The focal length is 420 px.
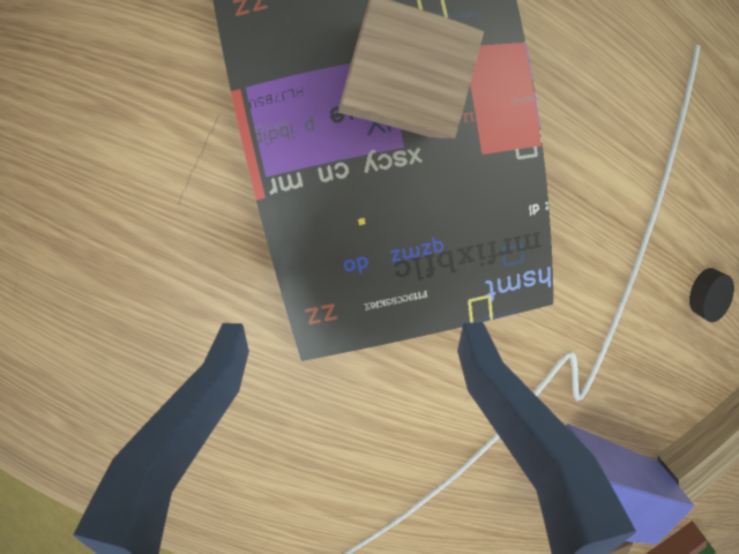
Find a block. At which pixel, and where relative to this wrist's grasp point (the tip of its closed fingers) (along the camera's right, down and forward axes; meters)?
[640,487], offset (0.161, 0.100, 0.047)

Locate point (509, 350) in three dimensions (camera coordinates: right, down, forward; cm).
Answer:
(7.1, 3.7, 20.3)

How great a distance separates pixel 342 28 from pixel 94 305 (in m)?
0.17

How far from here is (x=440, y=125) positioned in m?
0.12

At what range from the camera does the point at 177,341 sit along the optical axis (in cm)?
18.7

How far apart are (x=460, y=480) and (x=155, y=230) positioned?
0.22m

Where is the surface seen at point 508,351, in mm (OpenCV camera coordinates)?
(70, 38, 204)

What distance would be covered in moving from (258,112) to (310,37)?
0.113 ft

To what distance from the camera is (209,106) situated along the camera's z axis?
0.508 feet

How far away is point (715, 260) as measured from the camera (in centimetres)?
19.9

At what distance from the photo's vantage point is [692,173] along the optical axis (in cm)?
18.0

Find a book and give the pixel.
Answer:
(385, 191)

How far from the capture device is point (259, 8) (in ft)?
0.43

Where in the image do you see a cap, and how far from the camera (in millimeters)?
(711,294), 191 millimeters

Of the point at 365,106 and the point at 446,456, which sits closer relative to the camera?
the point at 365,106

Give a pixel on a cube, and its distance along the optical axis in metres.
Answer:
[411, 69], 0.113 metres

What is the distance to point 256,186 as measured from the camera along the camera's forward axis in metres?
0.15

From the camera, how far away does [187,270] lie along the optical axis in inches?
6.95

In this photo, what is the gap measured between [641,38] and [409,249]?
16.1 centimetres
